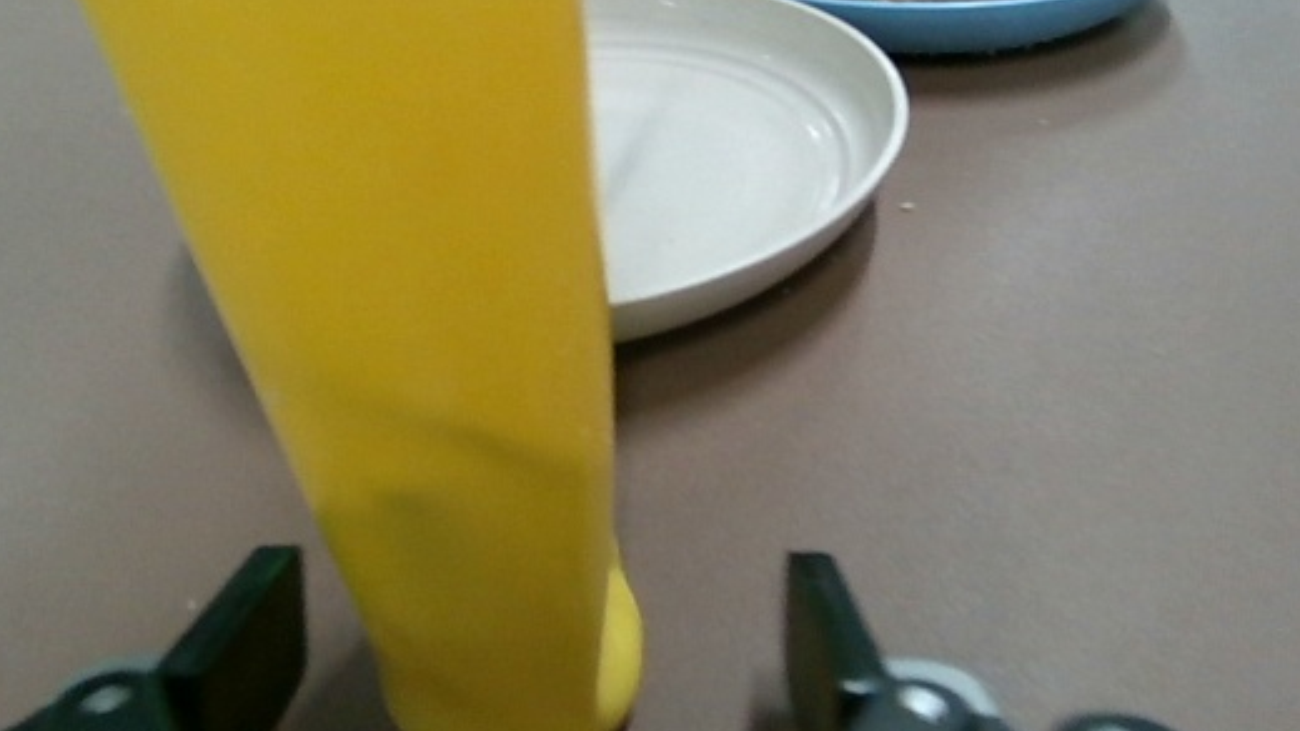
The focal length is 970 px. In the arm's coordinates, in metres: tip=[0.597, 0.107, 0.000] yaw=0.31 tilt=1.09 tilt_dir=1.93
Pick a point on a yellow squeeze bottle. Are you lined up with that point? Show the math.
Yellow squeeze bottle: pixel (384, 204)
Where the gripper would land if lowered straight down: (557, 611)
Offset right in the image ~ 0.000 m
Offset up in the image ~ -0.029 m, ignoring height (the point only appears above the landing spot because of the viewpoint)
Image right, in the arm's axes = (cos(yaw), sin(yaw)) = (cos(0.31), sin(0.31)) = (0.952, 0.305)
Image up, in the arm's axes = (-sin(yaw), cos(yaw)) = (-0.305, 0.952)
Move = offset right * image right + offset up * image up = 0.000 * (0.952, 0.305) + (-0.029) * (-0.305, 0.952) = (0.009, -0.028) m
Goal = tip + move = (0.597, 0.107) + (0.009, -0.028) = (0.606, 0.079) m
Distance to move = sqrt(0.009**2 + (-0.028)**2) = 0.029 m
Lined up (within 0.02 m)? 0.029 >= 0.02, so no
